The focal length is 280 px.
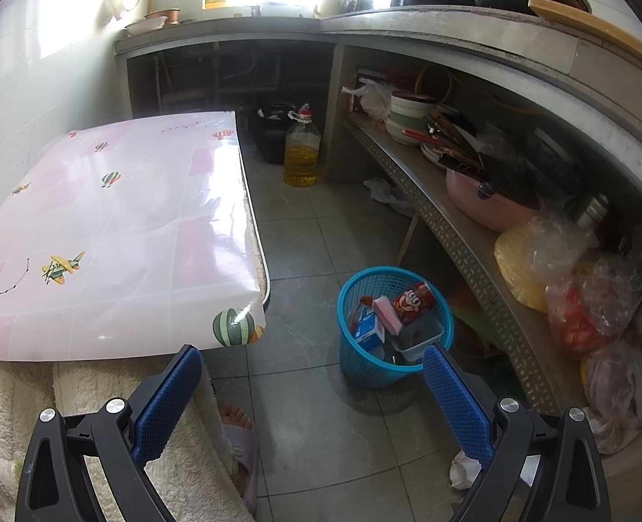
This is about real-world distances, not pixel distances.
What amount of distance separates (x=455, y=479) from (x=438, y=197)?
0.683 m

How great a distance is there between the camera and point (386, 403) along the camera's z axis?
599 mm

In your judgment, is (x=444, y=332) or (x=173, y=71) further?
(x=173, y=71)

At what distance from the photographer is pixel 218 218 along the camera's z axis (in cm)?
27.1

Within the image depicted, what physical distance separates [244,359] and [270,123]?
1.069 m

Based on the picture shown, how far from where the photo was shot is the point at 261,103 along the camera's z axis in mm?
1353

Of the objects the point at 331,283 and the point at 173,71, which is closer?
the point at 331,283

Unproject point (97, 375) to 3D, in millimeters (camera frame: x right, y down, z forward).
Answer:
(-169, 85, 143)

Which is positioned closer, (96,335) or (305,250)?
(96,335)

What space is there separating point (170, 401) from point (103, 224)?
11.07 inches

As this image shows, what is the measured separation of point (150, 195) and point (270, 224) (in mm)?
733

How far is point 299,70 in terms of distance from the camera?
1.258 metres

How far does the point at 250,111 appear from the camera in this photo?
136.6cm

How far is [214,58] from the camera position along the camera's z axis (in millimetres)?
1112

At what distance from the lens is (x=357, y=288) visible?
0.604 meters

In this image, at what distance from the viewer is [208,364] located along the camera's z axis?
2.025 ft

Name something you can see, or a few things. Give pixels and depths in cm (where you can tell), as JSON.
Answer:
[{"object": "oil bottle", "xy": [302, 154], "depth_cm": 114.6}, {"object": "shelf", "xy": [462, 242], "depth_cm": 48.5}, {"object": "red snack wrapper", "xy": [411, 302], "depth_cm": 54.6}, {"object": "blue mesh trash basket", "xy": [353, 358]}]

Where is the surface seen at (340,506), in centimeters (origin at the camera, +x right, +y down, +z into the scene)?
(4.8, 52.2, 41.4)
